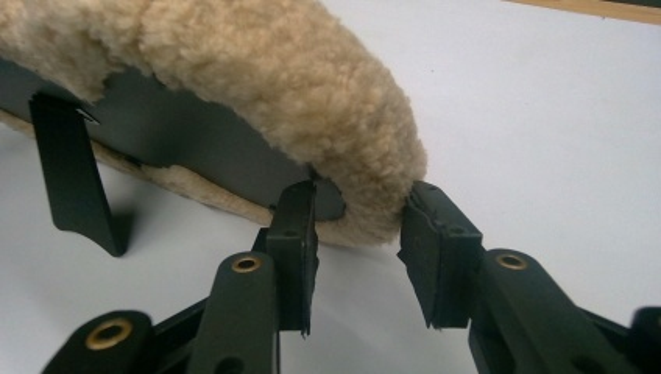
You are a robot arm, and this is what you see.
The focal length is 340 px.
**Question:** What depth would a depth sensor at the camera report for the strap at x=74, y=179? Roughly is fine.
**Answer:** That's 158 mm.

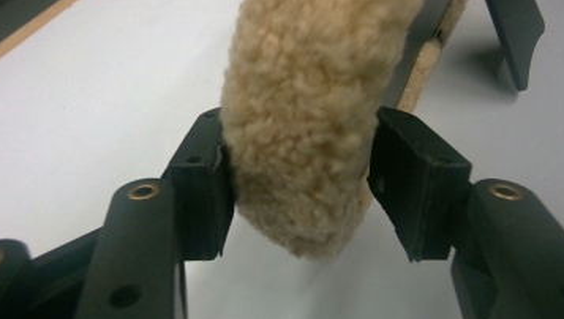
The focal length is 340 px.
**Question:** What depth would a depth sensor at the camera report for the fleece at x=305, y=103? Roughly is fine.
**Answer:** That's 77 mm.

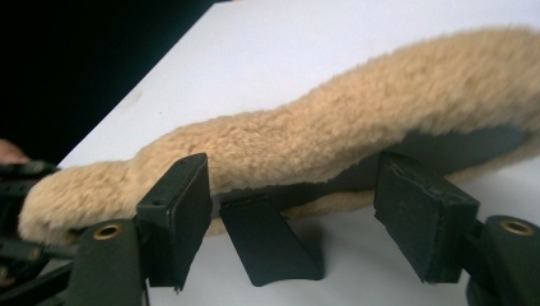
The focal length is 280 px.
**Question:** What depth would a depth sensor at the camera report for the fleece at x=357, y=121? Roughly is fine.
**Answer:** That's 93 mm.

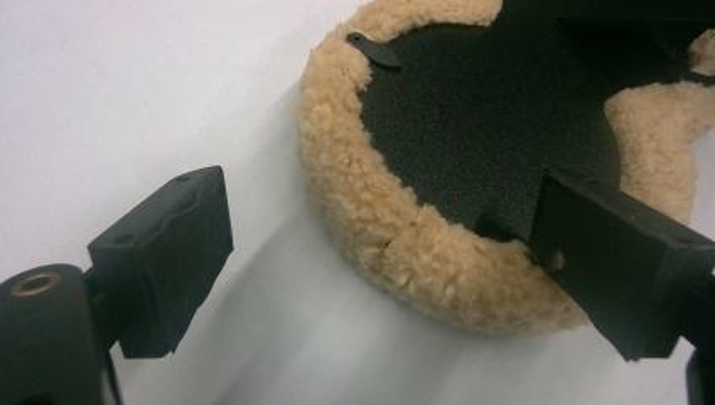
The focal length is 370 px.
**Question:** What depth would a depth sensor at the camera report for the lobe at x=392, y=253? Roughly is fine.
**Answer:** That's 94 mm.

